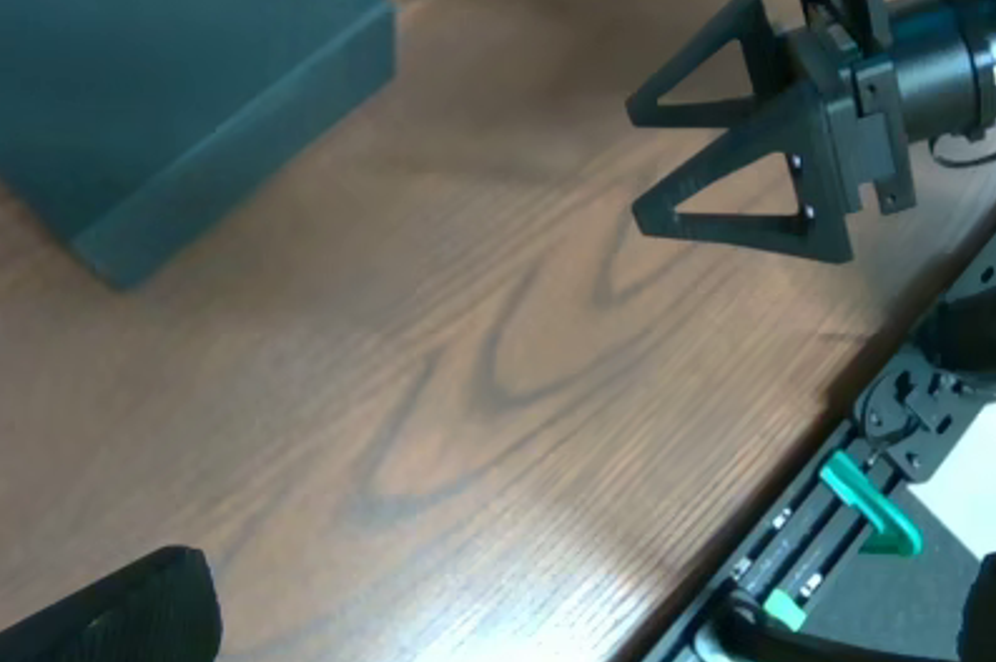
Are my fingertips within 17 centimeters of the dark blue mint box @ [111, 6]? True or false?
false
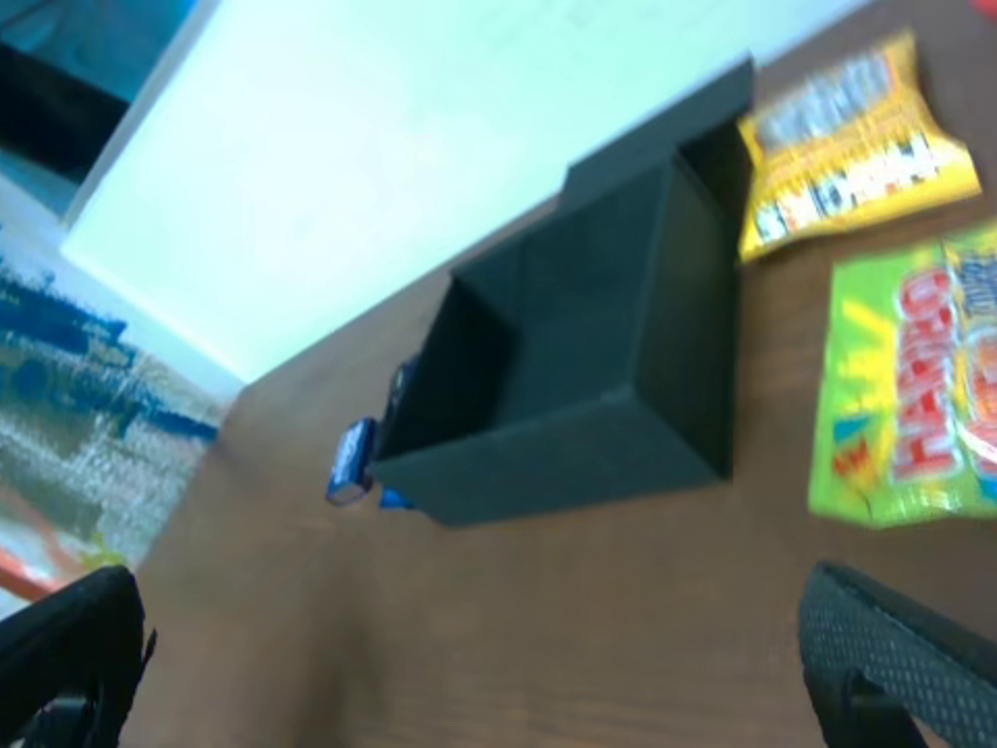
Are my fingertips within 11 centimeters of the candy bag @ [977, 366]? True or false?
false
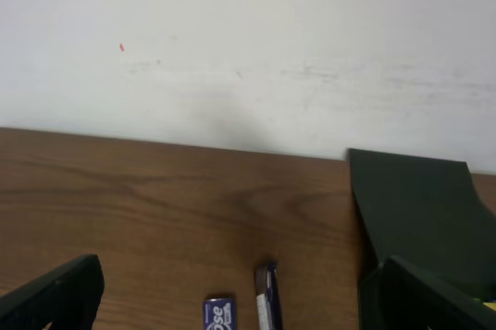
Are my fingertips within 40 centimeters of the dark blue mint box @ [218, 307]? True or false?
true
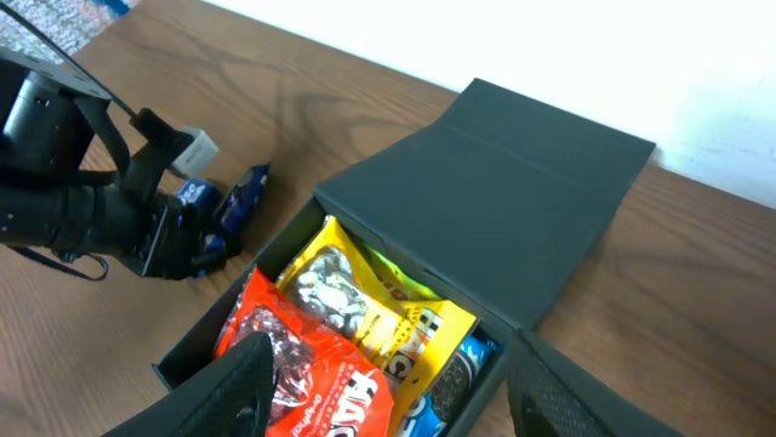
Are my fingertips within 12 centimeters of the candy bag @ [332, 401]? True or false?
false
